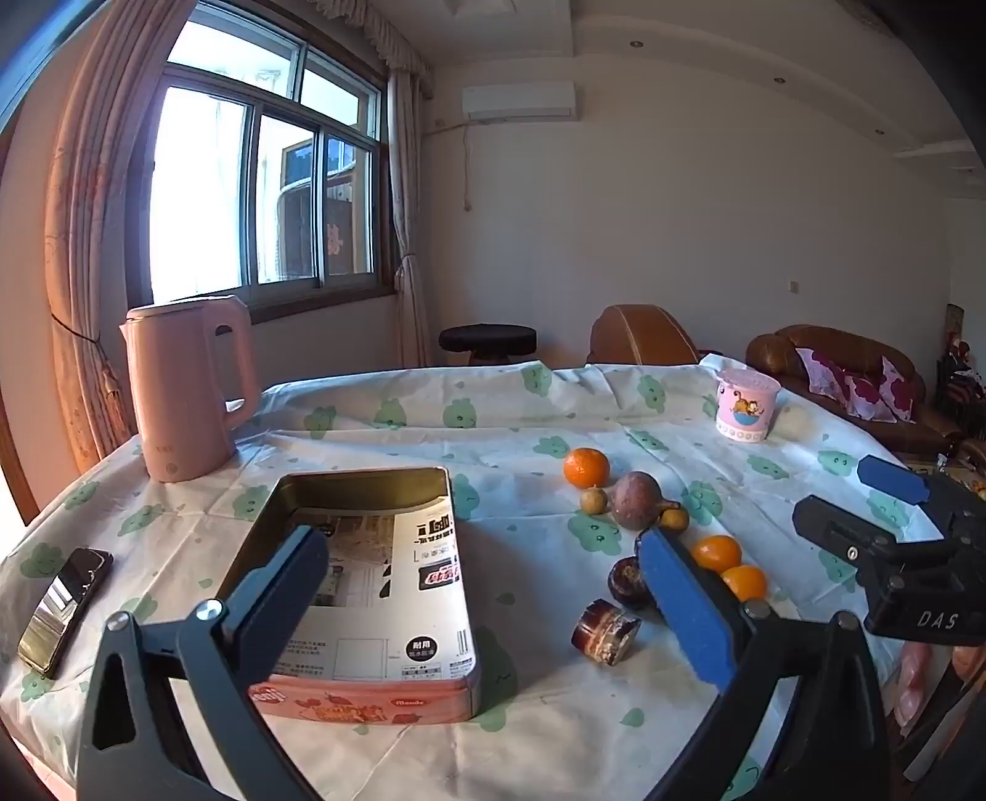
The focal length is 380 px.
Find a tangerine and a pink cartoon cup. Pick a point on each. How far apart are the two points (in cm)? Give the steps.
Tangerine: pixel (586, 466), depth ≈ 34.4 cm
Pink cartoon cup: pixel (747, 393), depth ≈ 41.2 cm
Gap across the image ≈ 26.8 cm
Depth gap = 41.2 − 34.4 = 6.8 cm
Distance = √(gap across the image² + depth gap²) = √(26.8² + 6.8²) = 27.6 cm
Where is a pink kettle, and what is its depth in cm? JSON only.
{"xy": [183, 418], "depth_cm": 34.5}
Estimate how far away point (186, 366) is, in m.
0.34
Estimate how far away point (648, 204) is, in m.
2.06
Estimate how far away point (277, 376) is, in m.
1.40
